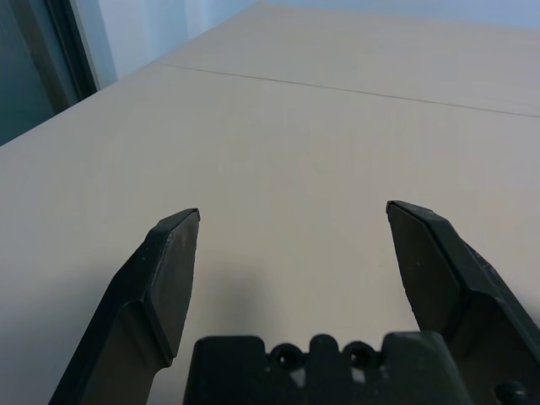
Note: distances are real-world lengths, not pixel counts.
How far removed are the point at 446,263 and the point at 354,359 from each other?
4.1 cm

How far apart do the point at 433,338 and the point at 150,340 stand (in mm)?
65

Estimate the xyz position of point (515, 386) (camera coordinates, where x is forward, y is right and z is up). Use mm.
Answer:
(59, 44, -33)

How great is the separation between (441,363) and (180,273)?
0.074 meters

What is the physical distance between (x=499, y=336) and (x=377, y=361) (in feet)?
0.107

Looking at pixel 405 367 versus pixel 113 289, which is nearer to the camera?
pixel 405 367

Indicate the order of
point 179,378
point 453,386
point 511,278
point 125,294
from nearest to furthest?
1. point 453,386
2. point 125,294
3. point 179,378
4. point 511,278

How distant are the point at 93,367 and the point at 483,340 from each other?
8.4 cm

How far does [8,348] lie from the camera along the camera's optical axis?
166mm

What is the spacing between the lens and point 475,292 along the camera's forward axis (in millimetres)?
76

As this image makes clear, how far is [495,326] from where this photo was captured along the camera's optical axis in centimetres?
7.3

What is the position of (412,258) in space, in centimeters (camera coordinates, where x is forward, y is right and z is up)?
(10.5, 4.4, -1.7)

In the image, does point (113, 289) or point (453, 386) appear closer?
point (453, 386)

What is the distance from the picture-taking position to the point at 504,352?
0.231 feet

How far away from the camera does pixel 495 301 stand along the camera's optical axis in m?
0.074

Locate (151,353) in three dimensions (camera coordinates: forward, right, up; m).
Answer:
(0.085, -0.031, -0.039)

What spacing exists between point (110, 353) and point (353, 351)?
50mm

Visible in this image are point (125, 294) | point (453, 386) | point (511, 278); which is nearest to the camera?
point (453, 386)

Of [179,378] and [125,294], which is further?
[179,378]

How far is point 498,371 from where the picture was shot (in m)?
0.071

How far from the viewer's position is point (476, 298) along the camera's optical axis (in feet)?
0.252

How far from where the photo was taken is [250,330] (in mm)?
179

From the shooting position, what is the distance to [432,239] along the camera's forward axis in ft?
0.311
